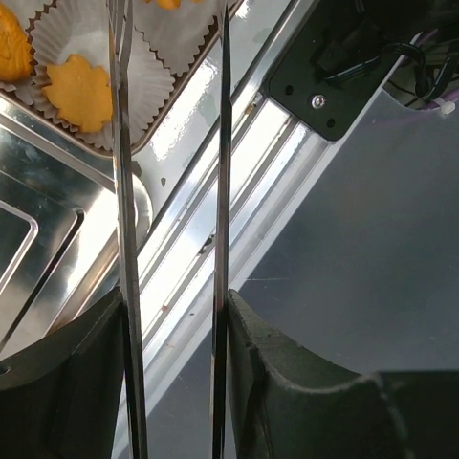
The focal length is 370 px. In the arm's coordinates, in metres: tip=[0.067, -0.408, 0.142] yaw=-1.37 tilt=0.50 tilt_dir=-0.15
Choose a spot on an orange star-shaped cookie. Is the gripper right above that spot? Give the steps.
Orange star-shaped cookie: at (79, 91)
Spot straight below the gripper: (149, 205)
Gap right in the picture ≈ -0.038 m
Gap up in the picture ≈ 0.073 m
Picture right, in the arm's axes = (cos(yaw), sin(yaw)) = (cos(-1.37), sin(-1.37)) = (0.199, -0.980)
Picture up, in the arm's axes = (-sin(yaw), cos(yaw)) = (0.980, 0.199)
Move = gap right · picture right + gap up · picture up = -0.038 · (0.199, -0.980) + 0.073 · (0.980, 0.199) = (0.064, 0.052) m
Goal = tip + move = (0.067, -0.408) + (0.064, 0.052) = (0.131, -0.356) m
Distance to move = √(0.064² + 0.052²) = 0.082 m
Lined up (within 0.02 m)? 0.082 ≥ 0.02, so no
